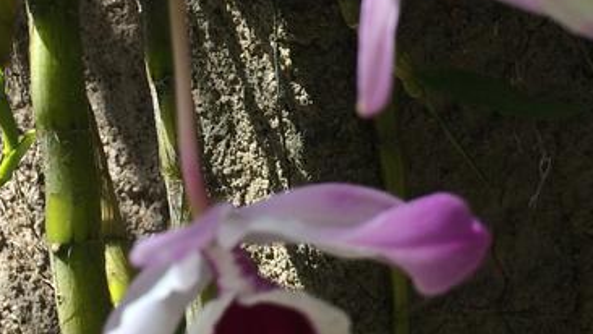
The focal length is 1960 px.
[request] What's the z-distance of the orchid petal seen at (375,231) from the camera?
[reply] approx. 21.1 centimetres
